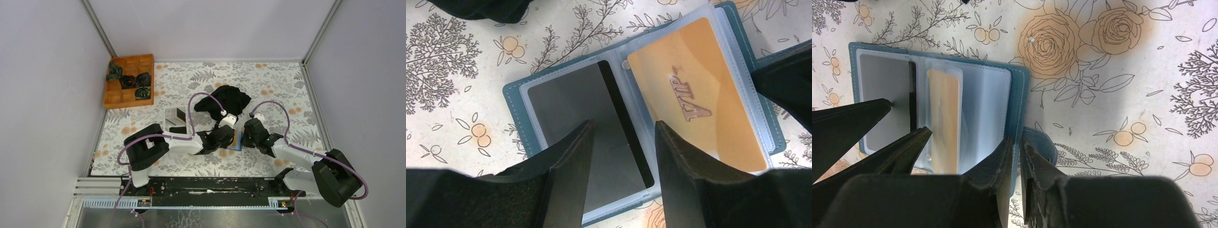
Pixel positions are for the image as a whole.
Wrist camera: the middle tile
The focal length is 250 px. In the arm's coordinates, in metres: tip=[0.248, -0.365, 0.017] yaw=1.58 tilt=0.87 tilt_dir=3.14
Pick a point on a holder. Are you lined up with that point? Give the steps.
Holder: at (515, 103)
Where the gripper would land, going straight down: (625, 124)
Gap right in the picture ≈ -0.070 m
Gap up in the picture ≈ 0.012 m
Picture right, in the arm's axes = (cos(yaw), sin(yaw)) = (cos(1.58), sin(1.58)) = (-0.009, 1.000)
Picture up, in the arm's axes = (-sin(yaw), cos(yaw)) = (-1.000, -0.009)
Move = gap right × picture right + gap up × picture up = -0.070 × (-0.009, 1.000) + 0.012 × (-1.000, -0.009) = (-0.011, -0.070) m
Goal = tip + move = (0.248, -0.365) + (-0.011, -0.070) = (0.237, -0.435) m
Distance to move = √((-0.011)² + (-0.070)²) = 0.071 m
Lined up (within 0.02 m)? 0.071 ≥ 0.02, so no
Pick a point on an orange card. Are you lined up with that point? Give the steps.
Orange card: at (694, 97)
Where the gripper would land, going straight down: (625, 124)
Gap right in the picture ≈ 0.038 m
Gap up in the picture ≈ 0.017 m
Picture right, in the arm's axes = (cos(yaw), sin(yaw)) = (cos(1.58), sin(1.58)) = (-0.009, 1.000)
Picture up, in the arm's axes = (-sin(yaw), cos(yaw)) = (-1.000, -0.009)
Move = gap right × picture right + gap up × picture up = 0.038 × (-0.009, 1.000) + 0.017 × (-1.000, -0.009) = (-0.017, 0.038) m
Goal = tip + move = (0.248, -0.365) + (-0.017, 0.038) = (0.231, -0.327) m
Distance to move = √((-0.017)² + 0.038²) = 0.042 m
Lined up (within 0.02 m)? 0.042 ≥ 0.02, so no
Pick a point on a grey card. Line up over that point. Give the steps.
Grey card: at (563, 102)
Where the gripper would land, going straight down: (625, 124)
Gap right in the picture ≈ -0.039 m
Gap up in the picture ≈ 0.012 m
Picture right, in the arm's axes = (cos(yaw), sin(yaw)) = (cos(1.58), sin(1.58)) = (-0.009, 1.000)
Picture up, in the arm's axes = (-sin(yaw), cos(yaw)) = (-1.000, -0.009)
Move = gap right × picture right + gap up × picture up = -0.039 × (-0.009, 1.000) + 0.012 × (-1.000, -0.009) = (-0.012, -0.039) m
Goal = tip + move = (0.248, -0.365) + (-0.012, -0.039) = (0.236, -0.404) m
Distance to move = √((-0.012)² + (-0.039)²) = 0.041 m
Lined up to begin with (within 0.02 m)? 0.041 ≥ 0.02, so no
